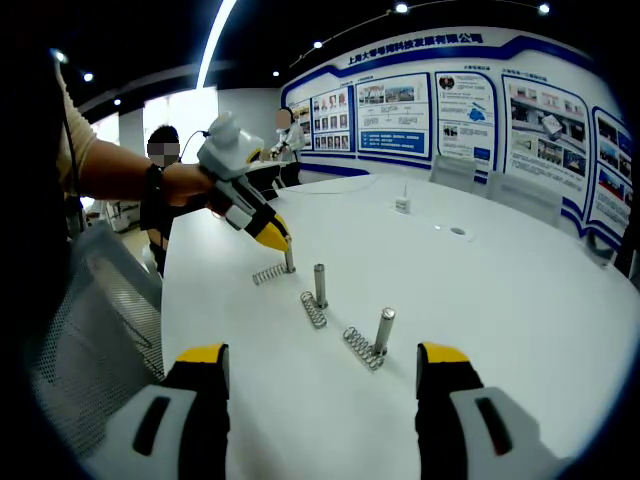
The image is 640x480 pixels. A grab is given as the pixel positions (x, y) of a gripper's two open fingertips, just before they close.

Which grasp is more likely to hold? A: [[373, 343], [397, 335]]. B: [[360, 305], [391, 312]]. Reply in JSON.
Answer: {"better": "A", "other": "misses"}

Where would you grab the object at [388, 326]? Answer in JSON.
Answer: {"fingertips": [[363, 337], [399, 345]]}

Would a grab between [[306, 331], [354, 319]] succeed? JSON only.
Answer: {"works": false, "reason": "slips"}

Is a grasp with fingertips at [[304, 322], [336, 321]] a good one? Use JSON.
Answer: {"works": false, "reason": "slips"}

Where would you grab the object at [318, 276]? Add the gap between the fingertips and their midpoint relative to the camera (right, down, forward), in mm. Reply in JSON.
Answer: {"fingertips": [[306, 289], [332, 292]], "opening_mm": 30, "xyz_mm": [-4, 50, 237]}

